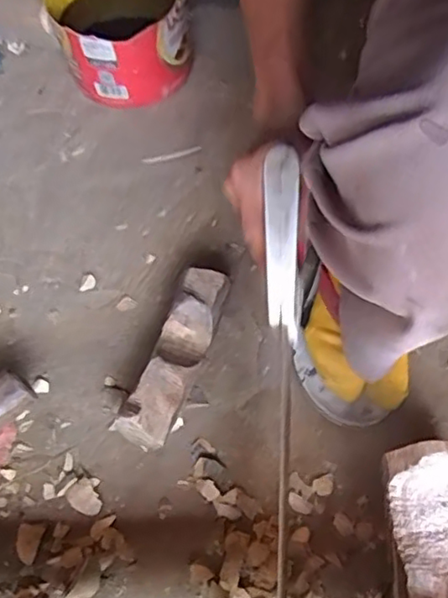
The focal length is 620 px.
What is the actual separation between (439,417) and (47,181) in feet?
1.52

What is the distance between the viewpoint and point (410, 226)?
191 mm

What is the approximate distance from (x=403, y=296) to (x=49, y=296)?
0.47 m

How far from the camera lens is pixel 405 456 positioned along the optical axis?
1.519 ft

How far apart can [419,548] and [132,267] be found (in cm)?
37.0

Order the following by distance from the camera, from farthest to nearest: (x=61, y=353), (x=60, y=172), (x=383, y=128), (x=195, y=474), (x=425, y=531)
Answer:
1. (x=60, y=172)
2. (x=61, y=353)
3. (x=195, y=474)
4. (x=425, y=531)
5. (x=383, y=128)

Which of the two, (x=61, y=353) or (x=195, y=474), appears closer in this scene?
(x=195, y=474)

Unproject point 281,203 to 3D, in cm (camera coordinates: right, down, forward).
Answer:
(4.0, -6.5, 43.6)

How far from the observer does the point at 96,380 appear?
57.7cm

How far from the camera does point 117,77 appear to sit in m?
0.68

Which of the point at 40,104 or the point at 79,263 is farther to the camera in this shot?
the point at 40,104

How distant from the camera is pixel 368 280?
0.751 feet

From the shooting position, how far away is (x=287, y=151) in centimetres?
44.3

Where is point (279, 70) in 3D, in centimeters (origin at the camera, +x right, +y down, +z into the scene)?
(4.2, -17.0, 48.1)

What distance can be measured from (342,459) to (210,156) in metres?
0.35

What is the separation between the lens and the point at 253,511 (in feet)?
1.66

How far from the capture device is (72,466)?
1.757 feet

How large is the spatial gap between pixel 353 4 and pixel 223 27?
16.2 centimetres

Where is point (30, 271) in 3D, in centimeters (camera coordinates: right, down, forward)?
(-19.1, -2.6, 63.5)

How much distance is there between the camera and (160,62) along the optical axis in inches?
26.89

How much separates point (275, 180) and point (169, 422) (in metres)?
0.22

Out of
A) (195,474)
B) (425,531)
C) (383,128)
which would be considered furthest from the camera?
(195,474)

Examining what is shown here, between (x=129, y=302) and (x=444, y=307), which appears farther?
(x=129, y=302)
